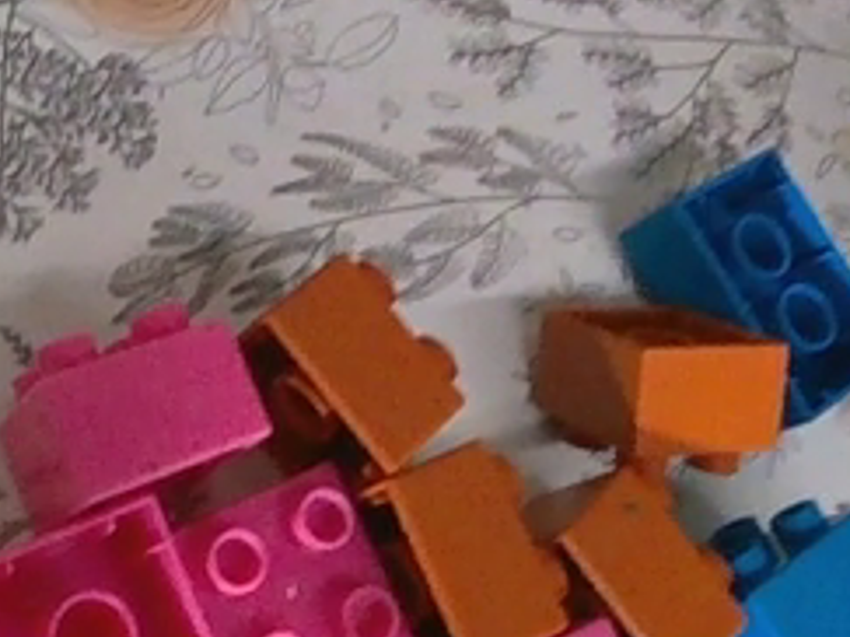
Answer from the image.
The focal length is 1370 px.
If objects were handed over in order from the top of the image to the bottom, which of the stray blue brick located at (739, 250) or the magenta brick located at (155, 407) would be handed over first? Format: JSON

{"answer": "the stray blue brick"}

For someone facing the camera, would it be right to tell them the magenta brick located at (155, 407) is on their right compared to the stray blue brick located at (739, 250)? Format: JSON

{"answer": "yes"}

If this photo were flipped upside down, would the magenta brick located at (155, 407) appear above the stray blue brick located at (739, 250)? Format: JSON

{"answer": "yes"}

If this photo were rotated 90 degrees counterclockwise, would the stray blue brick located at (739, 250) be above or below the magenta brick located at (155, 407)? Format: JSON

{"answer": "above"}

